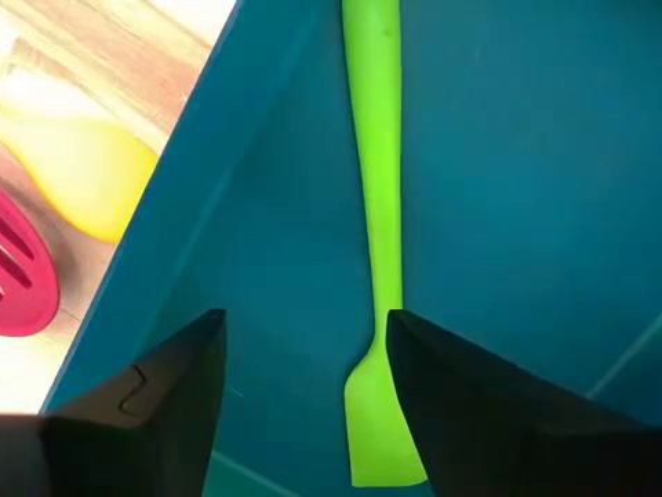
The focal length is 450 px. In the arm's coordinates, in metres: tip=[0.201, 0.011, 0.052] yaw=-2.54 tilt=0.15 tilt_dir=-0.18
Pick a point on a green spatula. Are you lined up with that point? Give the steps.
Green spatula: at (378, 262)
Going straight down, the gripper lands at: (311, 258)
Gap right in the image ≈ 0.024 m
Gap up in the image ≈ 0.000 m
Image right, in the arm's axes = (cos(yaw), sin(yaw)) = (cos(-2.54), sin(-2.54)) = (-0.824, -0.566)
Image up, in the arm's axes = (-sin(yaw), cos(yaw)) = (0.566, -0.824)
Move = gap right × image right + gap up × image up = 0.024 × (-0.824, -0.566) + 0.000 × (0.566, -0.824) = (-0.020, -0.014) m
Target = tip + move = (0.201, 0.011) + (-0.020, -0.014) = (0.181, -0.003) m
Length of the move = √((-0.020)² + (-0.014)²) = 0.024 m
Lined up (within 0.02 m)? 0.024 ≥ 0.02, so no
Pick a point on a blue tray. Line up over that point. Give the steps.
Blue tray: at (542, 207)
Going straight down, the gripper lands at: (311, 258)
Gap right in the image ≈ 0.080 m
Gap up in the image ≈ 0.021 m
Image right, in the arm's axes = (cos(yaw), sin(yaw)) = (cos(-2.54), sin(-2.54)) = (-0.824, -0.566)
Image up, in the arm's axes = (-sin(yaw), cos(yaw)) = (0.566, -0.824)
Move = gap right × image right + gap up × image up = 0.080 × (-0.824, -0.566) + 0.021 × (0.566, -0.824) = (-0.054, -0.063) m
Target = tip + move = (0.201, 0.011) + (-0.054, -0.063) = (0.147, -0.052) m
Length of the move = √((-0.054)² + (-0.063)²) = 0.083 m
Lined up before the move (within 0.02 m)? 0.083 ≥ 0.02, so no
